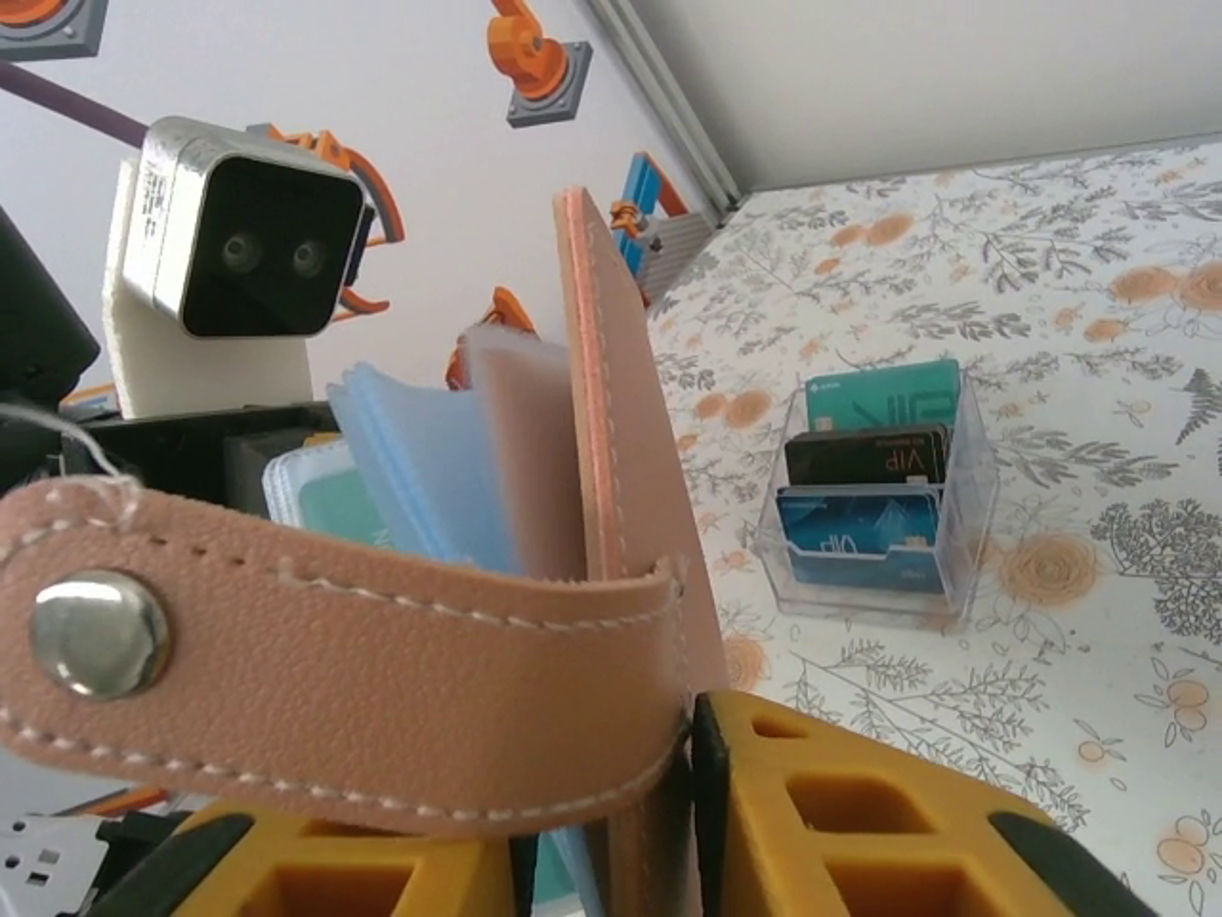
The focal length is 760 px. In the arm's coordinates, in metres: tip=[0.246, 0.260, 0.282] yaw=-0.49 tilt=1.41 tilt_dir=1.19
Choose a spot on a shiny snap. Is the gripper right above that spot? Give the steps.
Shiny snap: at (86, 635)
Spot straight below the gripper: below the image
Gap right in the image: about -0.007 m
Gap up in the image: about -0.019 m (as if seen from straight overhead; perspective puts the point's pixel above the landing spot)
Image right, in the arm's axes = (cos(yaw), sin(yaw)) = (cos(-0.49), sin(-0.49)) = (0.882, -0.471)
Image up, in the arm's axes = (-sin(yaw), cos(yaw)) = (0.471, 0.882)
Move = gap right * image right + gap up * image up = -0.007 * (0.882, -0.471) + (-0.019) * (0.471, 0.882) = (-0.015, -0.013) m
Goal = tip + move = (0.246, 0.260) + (-0.015, -0.013) = (0.231, 0.247) m
Distance to move = sqrt((-0.015)^2 + (-0.013)^2) = 0.01985 m
Lined up (within 0.02 m)? 0.01985 < 0.02, so yes
